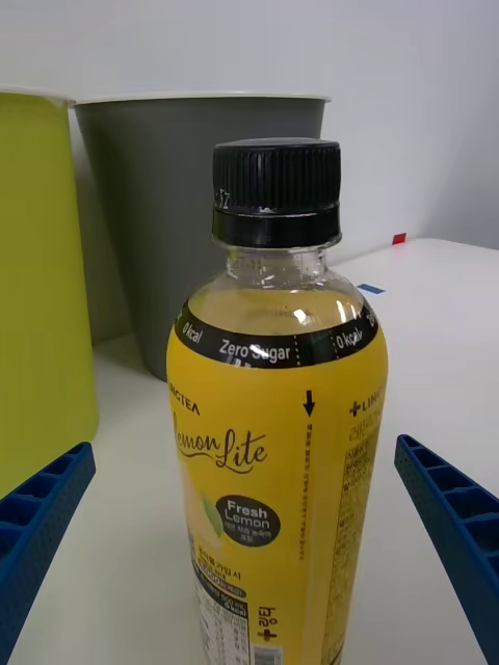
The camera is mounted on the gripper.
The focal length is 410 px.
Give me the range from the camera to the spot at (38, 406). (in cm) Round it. 25 cm from the camera.
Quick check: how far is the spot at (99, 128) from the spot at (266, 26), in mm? ~291 mm
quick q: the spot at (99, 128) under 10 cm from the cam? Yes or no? no
